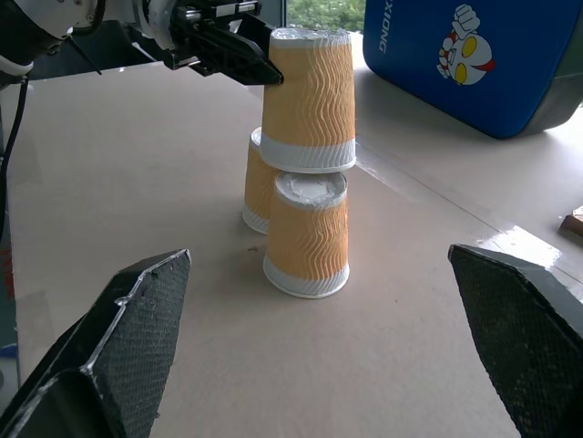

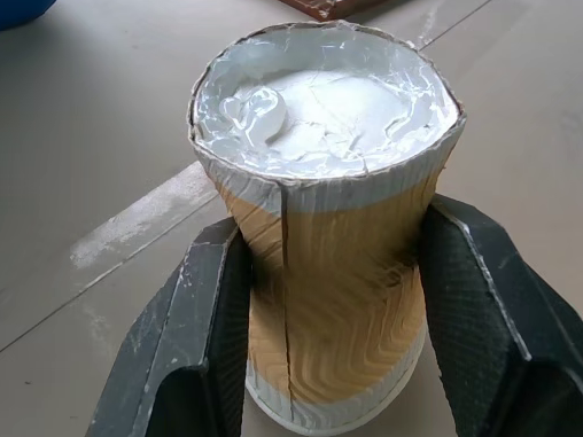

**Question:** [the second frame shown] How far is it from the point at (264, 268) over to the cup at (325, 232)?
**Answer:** 0.7 inches

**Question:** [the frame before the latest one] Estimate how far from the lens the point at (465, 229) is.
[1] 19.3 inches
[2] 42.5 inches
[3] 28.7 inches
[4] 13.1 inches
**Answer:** [4]

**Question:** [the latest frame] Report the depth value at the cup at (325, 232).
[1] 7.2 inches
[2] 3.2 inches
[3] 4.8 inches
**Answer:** [2]

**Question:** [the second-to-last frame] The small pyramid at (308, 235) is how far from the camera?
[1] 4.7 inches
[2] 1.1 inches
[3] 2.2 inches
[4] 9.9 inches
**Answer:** [4]

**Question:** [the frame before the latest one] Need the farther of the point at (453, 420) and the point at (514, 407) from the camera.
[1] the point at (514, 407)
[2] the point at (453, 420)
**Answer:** [2]

